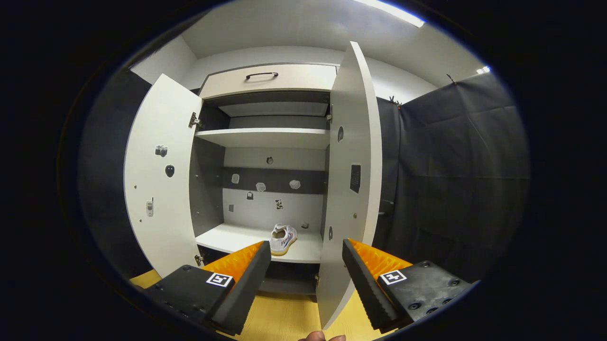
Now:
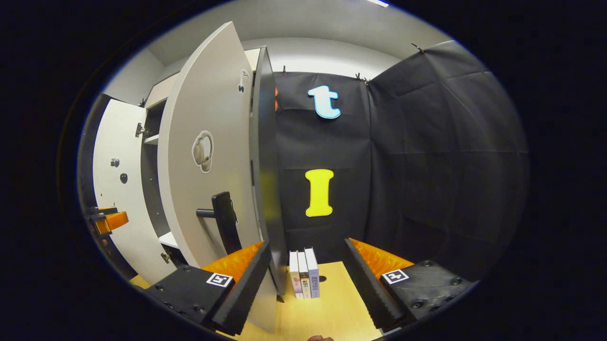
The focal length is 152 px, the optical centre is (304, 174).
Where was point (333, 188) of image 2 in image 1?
hidden
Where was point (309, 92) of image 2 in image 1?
hidden
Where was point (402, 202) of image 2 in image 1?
[421, 217]
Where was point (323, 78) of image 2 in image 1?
hidden
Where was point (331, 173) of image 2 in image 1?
hidden
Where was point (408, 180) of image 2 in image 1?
[428, 198]
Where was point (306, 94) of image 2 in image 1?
hidden
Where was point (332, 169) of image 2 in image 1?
hidden
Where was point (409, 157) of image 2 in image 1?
[431, 178]
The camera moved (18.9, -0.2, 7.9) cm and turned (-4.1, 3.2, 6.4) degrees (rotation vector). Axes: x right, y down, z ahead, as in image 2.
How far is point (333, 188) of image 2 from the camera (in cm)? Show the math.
Same point in image 1: hidden, so can't triangulate
Depth ≈ 91.5 cm
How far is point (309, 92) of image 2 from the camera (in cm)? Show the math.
Same point in image 1: hidden, so can't triangulate
Depth ≈ 86.1 cm
